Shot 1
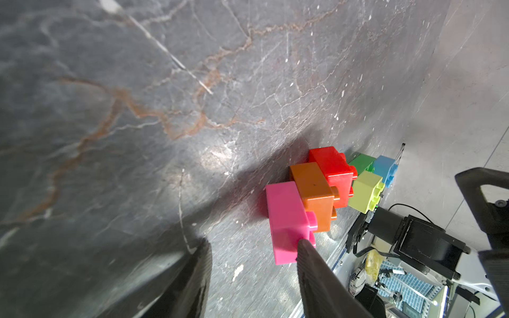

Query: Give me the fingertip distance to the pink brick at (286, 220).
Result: 25 millimeters
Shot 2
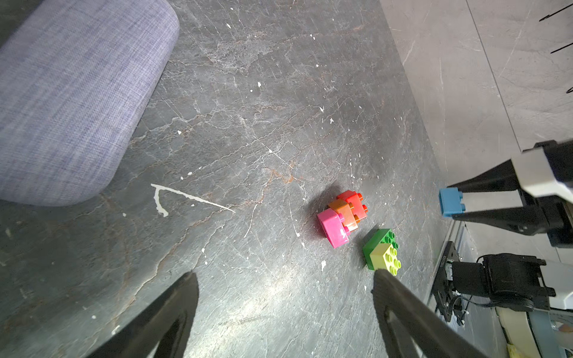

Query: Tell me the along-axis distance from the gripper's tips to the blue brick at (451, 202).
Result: 157 millimeters
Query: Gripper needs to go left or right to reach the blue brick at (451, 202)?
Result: right
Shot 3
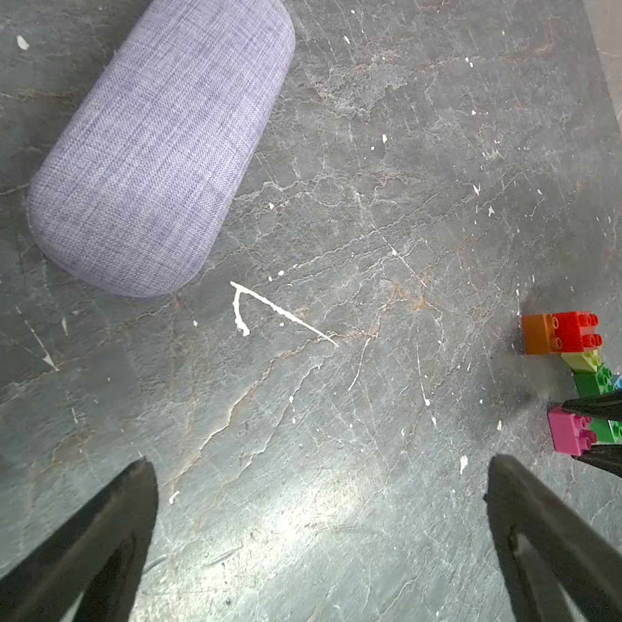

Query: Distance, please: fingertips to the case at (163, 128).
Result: 121 millimeters
